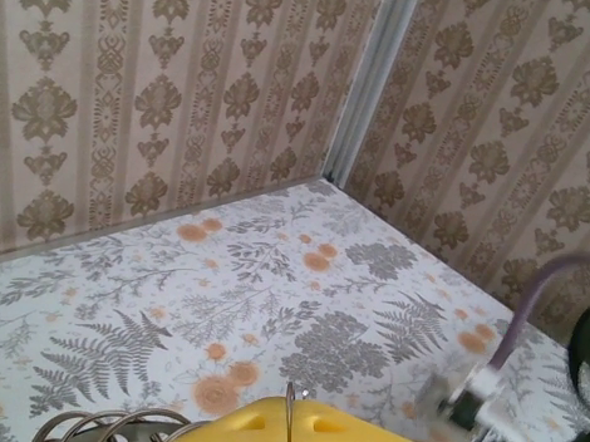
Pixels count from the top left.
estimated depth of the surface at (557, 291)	774 millimeters.
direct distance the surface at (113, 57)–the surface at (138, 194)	198 millimeters.
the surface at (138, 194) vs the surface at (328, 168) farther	The surface at (328, 168).
